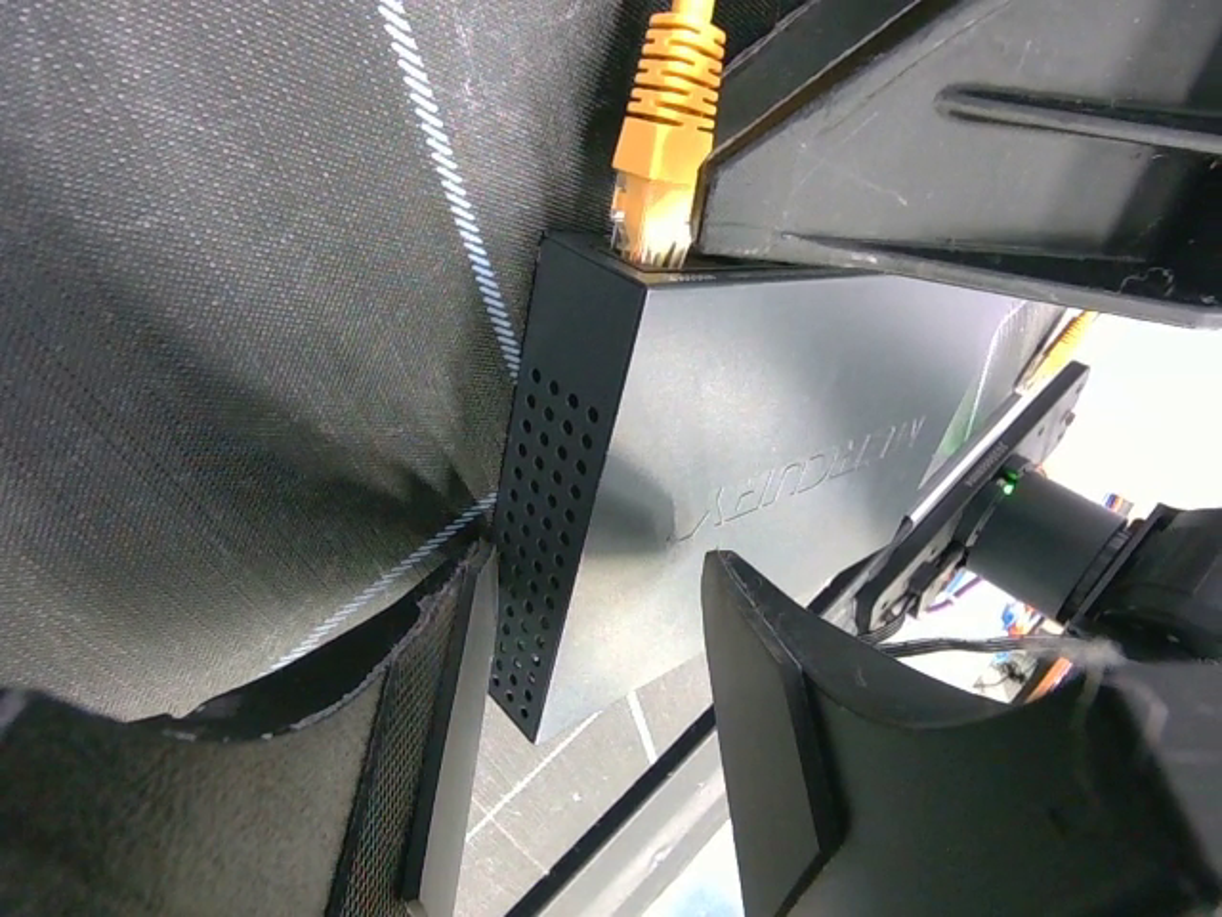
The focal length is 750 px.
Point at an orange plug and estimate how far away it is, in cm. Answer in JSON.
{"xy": [663, 148], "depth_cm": 10.8}
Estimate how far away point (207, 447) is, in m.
0.100
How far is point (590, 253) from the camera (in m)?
0.116
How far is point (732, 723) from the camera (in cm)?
11.2
